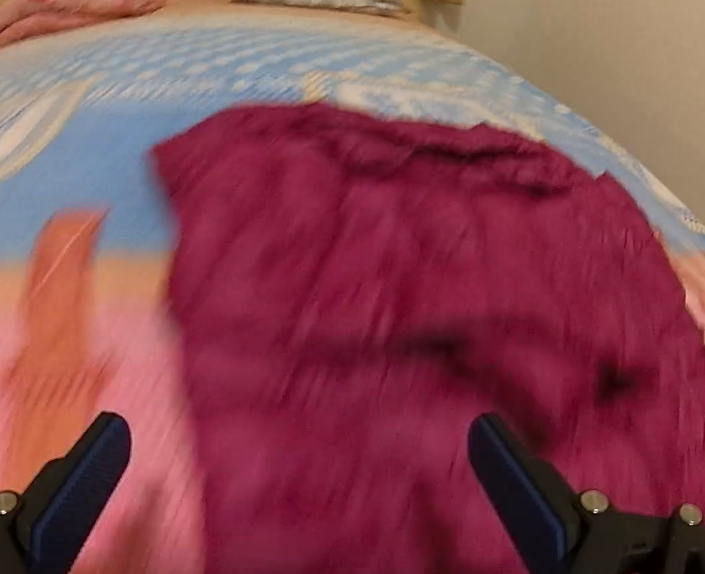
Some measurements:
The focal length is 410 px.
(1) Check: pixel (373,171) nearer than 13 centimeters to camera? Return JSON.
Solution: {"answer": false}
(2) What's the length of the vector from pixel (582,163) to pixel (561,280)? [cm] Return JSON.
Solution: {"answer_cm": 37.0}
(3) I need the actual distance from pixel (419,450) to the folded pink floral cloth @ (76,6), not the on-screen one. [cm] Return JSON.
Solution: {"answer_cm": 123.5}
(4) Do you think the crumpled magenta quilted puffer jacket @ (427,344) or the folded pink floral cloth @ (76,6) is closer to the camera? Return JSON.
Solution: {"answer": "crumpled magenta quilted puffer jacket"}
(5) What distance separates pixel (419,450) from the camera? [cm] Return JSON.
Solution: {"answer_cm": 15.3}
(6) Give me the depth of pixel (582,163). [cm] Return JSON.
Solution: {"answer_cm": 51.0}
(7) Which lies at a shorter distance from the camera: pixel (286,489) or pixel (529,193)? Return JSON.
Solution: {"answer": "pixel (286,489)"}
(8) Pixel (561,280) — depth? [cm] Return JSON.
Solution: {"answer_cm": 25.2}
